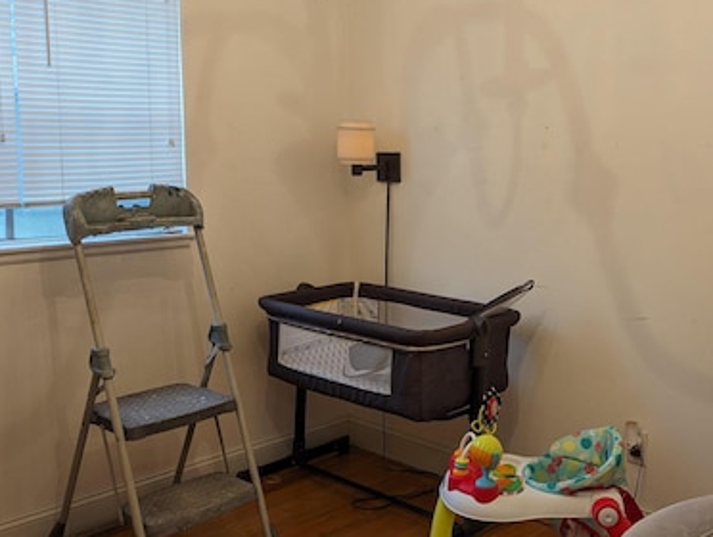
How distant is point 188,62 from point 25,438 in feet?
4.71

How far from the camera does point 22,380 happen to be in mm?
2823

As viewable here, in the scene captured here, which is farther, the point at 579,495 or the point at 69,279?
the point at 69,279

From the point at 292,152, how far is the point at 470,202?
2.66 feet

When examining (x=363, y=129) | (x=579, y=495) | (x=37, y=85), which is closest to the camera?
(x=579, y=495)

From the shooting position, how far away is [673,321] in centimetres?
255

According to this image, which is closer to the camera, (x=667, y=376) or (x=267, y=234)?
(x=667, y=376)

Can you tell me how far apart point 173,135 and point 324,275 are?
93 cm

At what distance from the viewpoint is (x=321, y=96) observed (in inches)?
138

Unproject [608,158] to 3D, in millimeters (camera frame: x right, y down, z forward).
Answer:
(866, -378, 2659)

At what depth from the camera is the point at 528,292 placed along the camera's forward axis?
2972 millimetres

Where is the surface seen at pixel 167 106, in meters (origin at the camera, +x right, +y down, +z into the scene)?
(-0.70, -0.61, 3.07)

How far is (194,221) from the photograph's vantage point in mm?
2844

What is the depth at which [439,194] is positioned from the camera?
326 cm

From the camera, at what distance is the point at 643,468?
8.85 ft

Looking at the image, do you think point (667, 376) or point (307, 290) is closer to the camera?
point (667, 376)

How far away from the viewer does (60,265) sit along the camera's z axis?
9.41ft

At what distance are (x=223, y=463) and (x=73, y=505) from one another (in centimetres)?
61

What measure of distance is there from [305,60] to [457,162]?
0.81m

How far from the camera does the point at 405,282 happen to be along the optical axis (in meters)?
3.47

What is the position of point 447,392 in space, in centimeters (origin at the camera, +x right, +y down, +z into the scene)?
(31, 42, 272)

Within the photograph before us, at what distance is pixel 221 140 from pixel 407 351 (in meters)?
1.18

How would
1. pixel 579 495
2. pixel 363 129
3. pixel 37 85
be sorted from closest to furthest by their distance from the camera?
pixel 579 495 → pixel 37 85 → pixel 363 129
